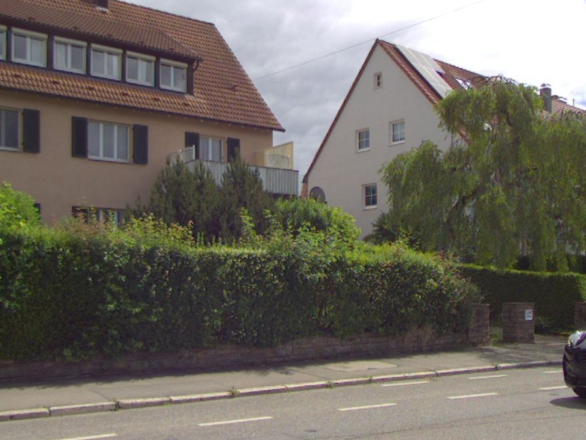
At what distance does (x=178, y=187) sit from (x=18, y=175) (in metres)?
6.28

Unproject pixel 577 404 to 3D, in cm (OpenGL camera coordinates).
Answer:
(364, -228, -836)

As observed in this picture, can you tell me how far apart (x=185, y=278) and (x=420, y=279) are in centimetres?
587

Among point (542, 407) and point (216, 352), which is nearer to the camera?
point (542, 407)

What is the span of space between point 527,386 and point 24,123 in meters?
16.5

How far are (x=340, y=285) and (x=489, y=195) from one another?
17.3ft

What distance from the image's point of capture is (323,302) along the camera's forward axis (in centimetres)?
1356

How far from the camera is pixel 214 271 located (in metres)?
11.3

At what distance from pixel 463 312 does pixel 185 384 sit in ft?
27.4

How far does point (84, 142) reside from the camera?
839 inches

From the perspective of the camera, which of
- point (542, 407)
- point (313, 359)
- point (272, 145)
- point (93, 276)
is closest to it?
point (542, 407)

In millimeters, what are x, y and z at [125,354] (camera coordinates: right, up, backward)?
(-2838, -2180, -10553)

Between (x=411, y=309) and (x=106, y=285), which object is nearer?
(x=106, y=285)

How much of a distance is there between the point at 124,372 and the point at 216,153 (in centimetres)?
1531

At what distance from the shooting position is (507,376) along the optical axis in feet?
37.4

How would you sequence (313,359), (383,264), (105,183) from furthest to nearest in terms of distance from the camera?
(105,183), (383,264), (313,359)

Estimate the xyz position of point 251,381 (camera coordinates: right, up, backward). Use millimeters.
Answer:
(-650, -2405, -9808)

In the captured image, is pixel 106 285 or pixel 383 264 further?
pixel 383 264

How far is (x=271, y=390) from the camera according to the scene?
31.8ft

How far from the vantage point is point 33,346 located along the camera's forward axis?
9.56 metres

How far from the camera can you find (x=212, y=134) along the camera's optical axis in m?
24.4

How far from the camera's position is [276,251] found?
1212 cm

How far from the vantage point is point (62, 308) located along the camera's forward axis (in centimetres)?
969
